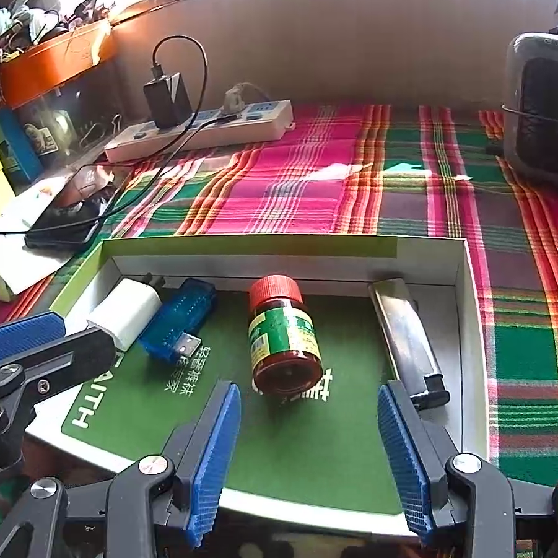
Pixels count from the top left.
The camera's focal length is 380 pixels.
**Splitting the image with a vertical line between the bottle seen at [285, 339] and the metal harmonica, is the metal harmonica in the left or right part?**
Right

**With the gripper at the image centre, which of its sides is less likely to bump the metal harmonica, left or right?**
Left

